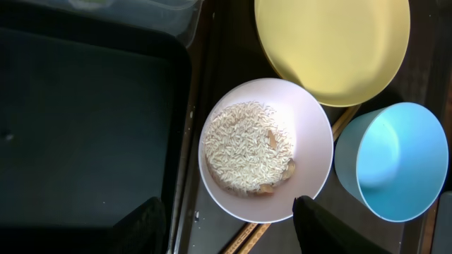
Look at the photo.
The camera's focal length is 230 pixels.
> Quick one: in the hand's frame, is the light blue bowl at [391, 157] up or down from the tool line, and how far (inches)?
The TCP, moving up or down in the end effector's frame to center on the light blue bowl at [391, 157], needs to go 3.3 in down.
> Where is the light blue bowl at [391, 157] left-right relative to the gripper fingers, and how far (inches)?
Roughly 7.9 in right for the light blue bowl at [391, 157].
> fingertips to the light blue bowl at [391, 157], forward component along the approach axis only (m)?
Roughly 0.164 m.
